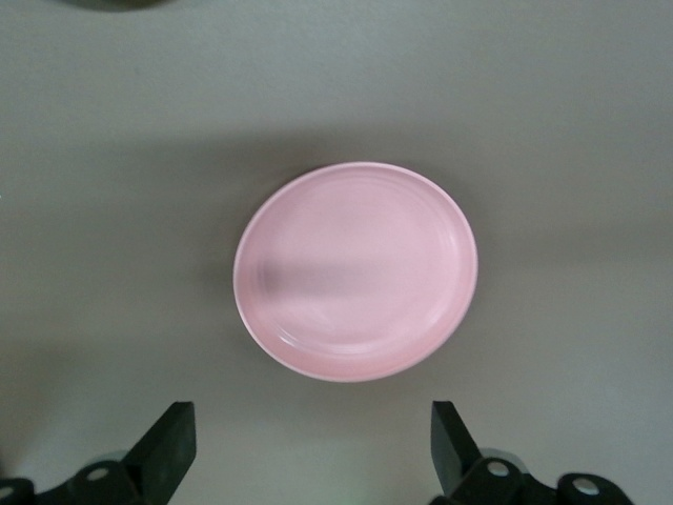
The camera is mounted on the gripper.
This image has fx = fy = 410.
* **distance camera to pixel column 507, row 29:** 0.288 m
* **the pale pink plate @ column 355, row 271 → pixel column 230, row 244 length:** 0.106 m
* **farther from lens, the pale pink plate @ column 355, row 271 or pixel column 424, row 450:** Pixel column 424, row 450
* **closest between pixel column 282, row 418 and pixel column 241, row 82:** Pixel column 241, row 82
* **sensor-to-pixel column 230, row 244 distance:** 0.329 m
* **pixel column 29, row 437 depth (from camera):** 0.382 m
